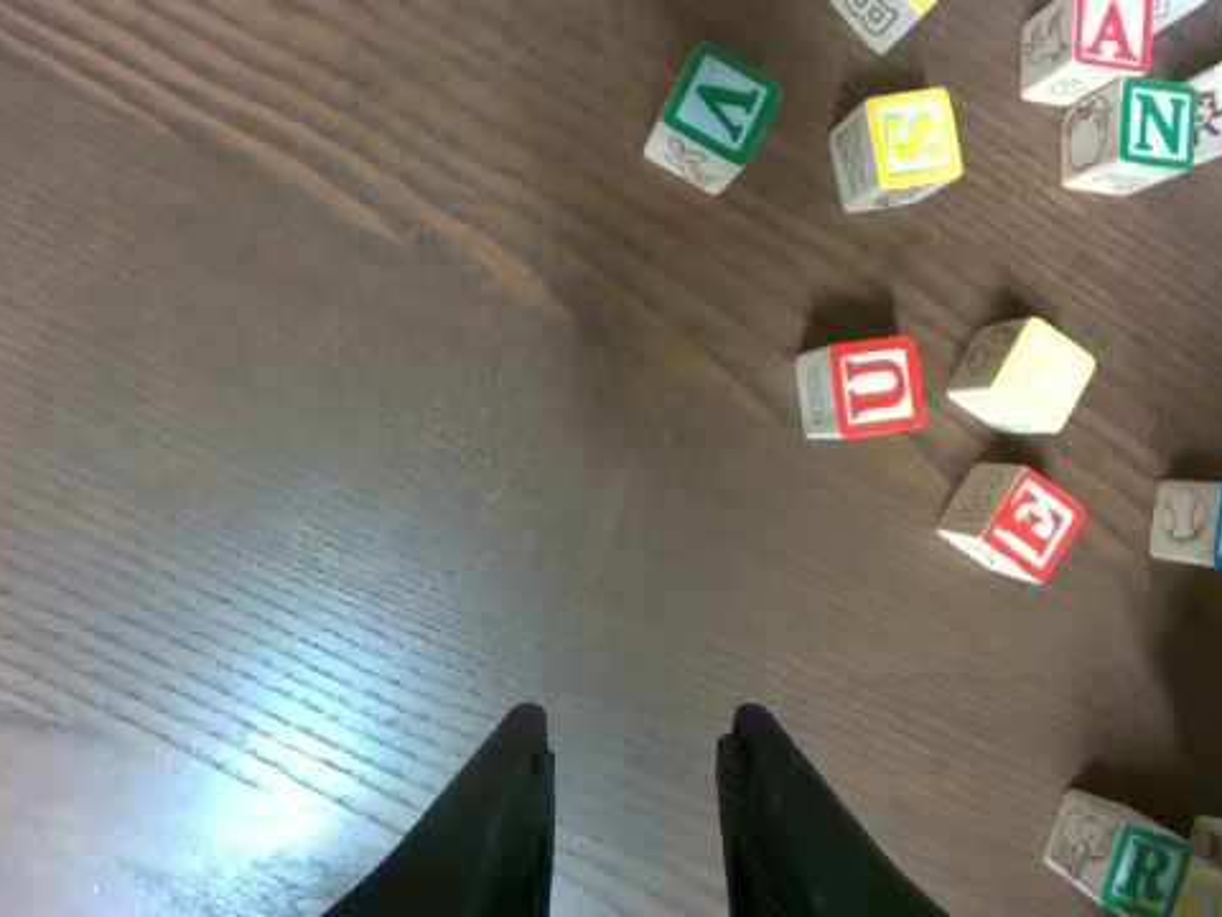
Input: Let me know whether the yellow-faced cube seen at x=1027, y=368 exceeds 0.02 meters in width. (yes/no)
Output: yes
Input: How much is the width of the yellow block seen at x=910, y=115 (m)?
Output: ~0.028 meters
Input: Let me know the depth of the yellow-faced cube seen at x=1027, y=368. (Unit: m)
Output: ~0.274 meters
